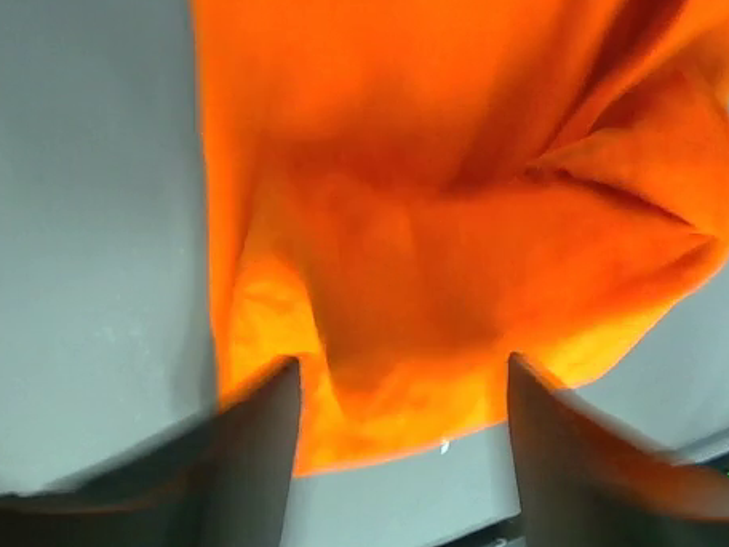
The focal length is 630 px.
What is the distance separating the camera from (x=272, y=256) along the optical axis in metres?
0.16

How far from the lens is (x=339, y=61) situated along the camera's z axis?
0.15 metres

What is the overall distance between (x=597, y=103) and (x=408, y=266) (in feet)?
0.23

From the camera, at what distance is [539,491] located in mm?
92

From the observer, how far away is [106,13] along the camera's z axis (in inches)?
5.15

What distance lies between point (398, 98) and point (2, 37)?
8.7cm

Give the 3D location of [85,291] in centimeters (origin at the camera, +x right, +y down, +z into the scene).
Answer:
(-7.5, 0.5, 17.2)

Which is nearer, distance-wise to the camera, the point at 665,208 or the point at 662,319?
the point at 665,208

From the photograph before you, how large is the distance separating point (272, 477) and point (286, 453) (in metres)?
0.01

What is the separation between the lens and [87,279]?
0.556 ft

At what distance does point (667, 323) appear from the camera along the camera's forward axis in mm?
321

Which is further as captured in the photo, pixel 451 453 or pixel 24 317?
pixel 451 453

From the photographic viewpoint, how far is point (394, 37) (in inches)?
5.96

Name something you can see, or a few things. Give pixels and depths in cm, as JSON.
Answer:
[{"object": "orange cloth", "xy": [485, 189], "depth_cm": 16.8}]

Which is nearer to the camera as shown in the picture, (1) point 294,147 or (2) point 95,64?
(2) point 95,64

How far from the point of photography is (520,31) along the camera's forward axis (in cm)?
15.9

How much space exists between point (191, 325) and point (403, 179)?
0.262 feet

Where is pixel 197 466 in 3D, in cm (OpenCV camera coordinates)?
(-2.2, 2.5, 8.2)
